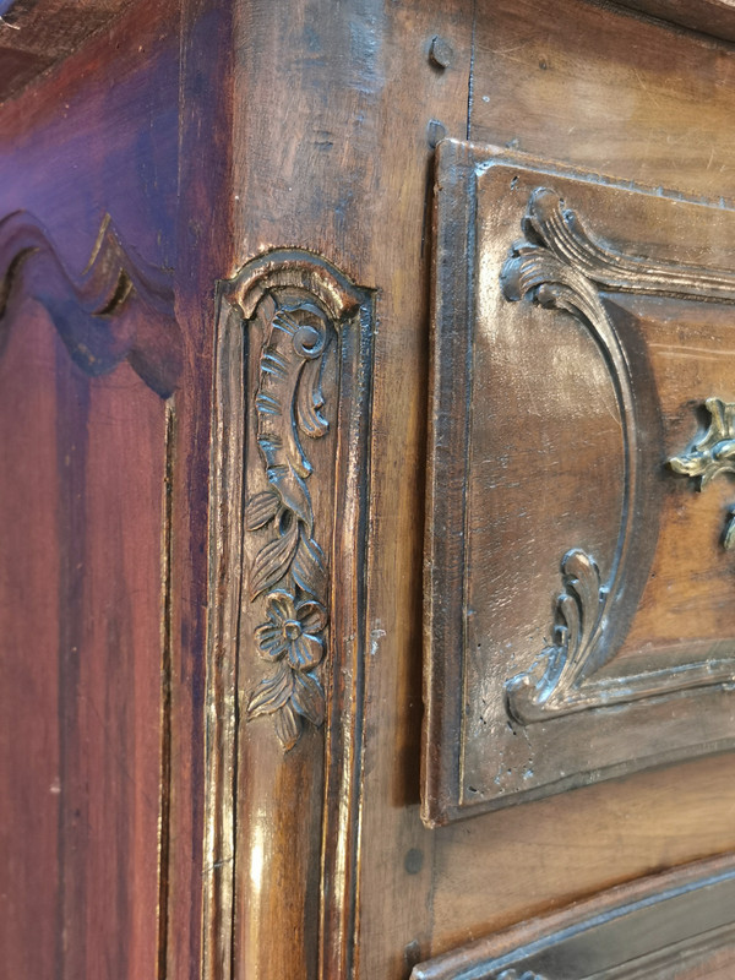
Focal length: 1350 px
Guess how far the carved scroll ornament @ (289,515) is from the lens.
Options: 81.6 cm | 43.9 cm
43.9 cm
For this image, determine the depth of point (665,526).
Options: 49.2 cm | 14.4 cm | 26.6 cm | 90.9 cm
49.2 cm
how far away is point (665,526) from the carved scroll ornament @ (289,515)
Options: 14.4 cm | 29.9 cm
14.4 cm
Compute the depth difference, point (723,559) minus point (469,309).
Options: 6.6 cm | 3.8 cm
6.6 cm
